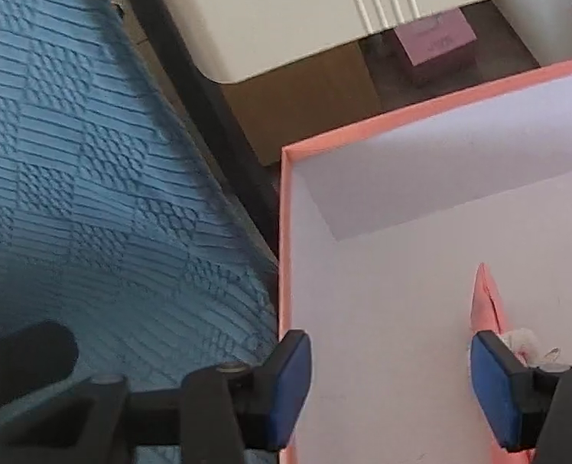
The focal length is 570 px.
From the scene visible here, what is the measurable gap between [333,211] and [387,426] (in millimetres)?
178

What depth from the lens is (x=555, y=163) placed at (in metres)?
0.430

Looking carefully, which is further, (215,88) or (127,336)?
(127,336)

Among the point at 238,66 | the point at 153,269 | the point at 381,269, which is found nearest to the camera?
the point at 238,66

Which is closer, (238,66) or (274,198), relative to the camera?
(238,66)

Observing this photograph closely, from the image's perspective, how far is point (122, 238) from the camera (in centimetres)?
52.3

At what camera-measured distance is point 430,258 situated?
1.461ft

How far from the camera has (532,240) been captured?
1.368ft

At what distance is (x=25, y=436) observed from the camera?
75mm

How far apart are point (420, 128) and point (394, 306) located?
0.455 ft

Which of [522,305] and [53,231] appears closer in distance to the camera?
[522,305]

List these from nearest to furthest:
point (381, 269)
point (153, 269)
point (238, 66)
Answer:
1. point (238, 66)
2. point (381, 269)
3. point (153, 269)

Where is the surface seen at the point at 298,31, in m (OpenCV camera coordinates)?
(0.006, -0.135, 0.368)

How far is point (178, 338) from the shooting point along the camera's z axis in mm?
516

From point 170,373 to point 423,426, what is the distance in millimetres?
236

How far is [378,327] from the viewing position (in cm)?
42.6

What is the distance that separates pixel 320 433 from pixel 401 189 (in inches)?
8.12

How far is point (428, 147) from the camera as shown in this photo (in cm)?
42.0

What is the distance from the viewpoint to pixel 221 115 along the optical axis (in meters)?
0.412

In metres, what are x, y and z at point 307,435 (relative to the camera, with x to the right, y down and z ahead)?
(0.010, 0.121, 0.325)

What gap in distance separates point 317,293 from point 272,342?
95 mm

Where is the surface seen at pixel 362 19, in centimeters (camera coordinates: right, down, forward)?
(4.8, -14.5, 36.5)

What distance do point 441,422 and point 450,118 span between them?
22.0 cm
